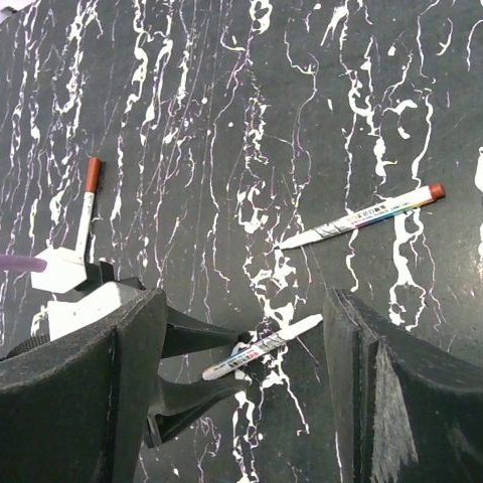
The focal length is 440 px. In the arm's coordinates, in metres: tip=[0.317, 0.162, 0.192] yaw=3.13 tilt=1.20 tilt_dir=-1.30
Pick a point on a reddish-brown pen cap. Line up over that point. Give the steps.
Reddish-brown pen cap: pixel (438, 191)
Going straight down, the gripper lands at: (405, 320)
Gap right in the image ≈ 0.031 m
Gap up in the image ≈ 0.081 m
Image right, in the arm's axes = (cos(yaw), sin(yaw)) = (cos(3.13), sin(3.13)) = (-1.000, 0.012)
Image up, in the arm's axes = (-sin(yaw), cos(yaw)) = (-0.012, -1.000)
Move = gap right · image right + gap up · image up = 0.031 · (-1.000, 0.012) + 0.081 · (-0.012, -1.000) = (-0.032, -0.081) m
Goal = tip + move = (0.317, 0.162) + (-0.032, -0.081) = (0.285, 0.081) m
Length of the move = √((-0.032)² + (-0.081)²) = 0.087 m
Already lined up (within 0.02 m)? 0.087 ≥ 0.02, so no
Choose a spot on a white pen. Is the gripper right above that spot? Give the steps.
White pen: pixel (278, 339)
Going straight down, the gripper lands at: (405, 320)
Gap right in the image ≈ -0.101 m
Gap up in the image ≈ -0.010 m
Image right, in the arm's axes = (cos(yaw), sin(yaw)) = (cos(3.13), sin(3.13)) = (-1.000, 0.012)
Image up, in the arm's axes = (-sin(yaw), cos(yaw)) = (-0.012, -1.000)
Move = gap right · image right + gap up · image up = -0.101 · (-1.000, 0.012) + (-0.010) · (-0.012, -1.000) = (0.101, 0.009) m
Goal = tip + move = (0.317, 0.162) + (0.101, 0.009) = (0.418, 0.171) m
Length of the move = √(0.101² + 0.009²) = 0.101 m
Lined up (within 0.02 m)? 0.101 ≥ 0.02, so no
